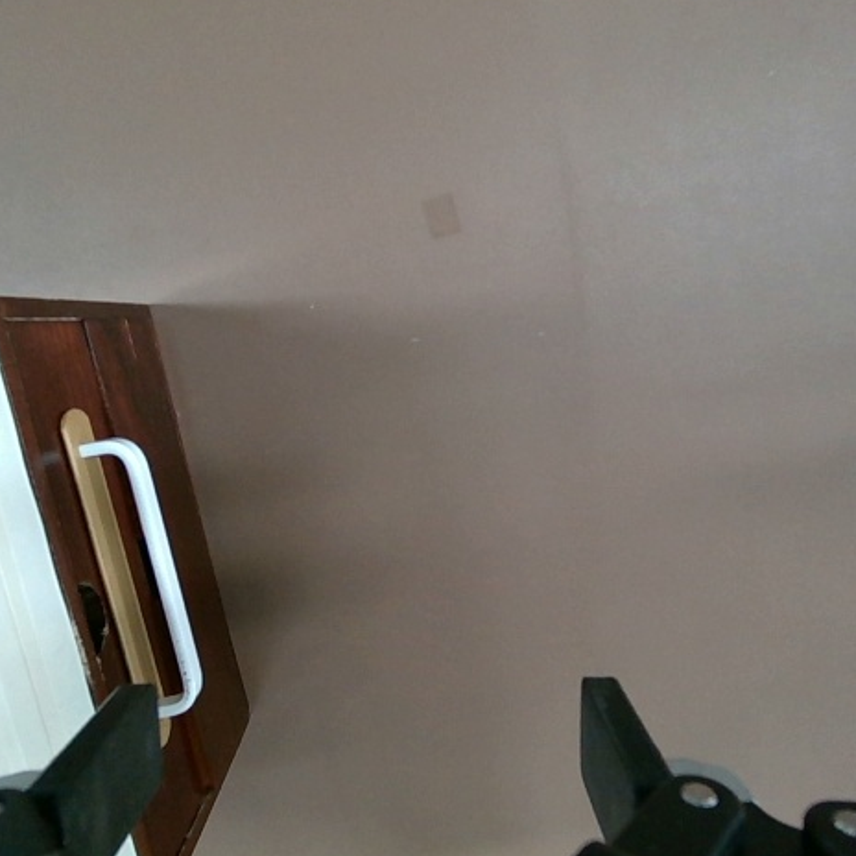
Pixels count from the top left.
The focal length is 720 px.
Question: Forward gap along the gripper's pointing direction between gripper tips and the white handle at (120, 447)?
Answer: approx. 241 millimetres

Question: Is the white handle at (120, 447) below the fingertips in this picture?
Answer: no

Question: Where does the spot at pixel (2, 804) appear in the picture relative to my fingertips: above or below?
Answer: below

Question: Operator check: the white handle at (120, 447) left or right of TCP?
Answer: left

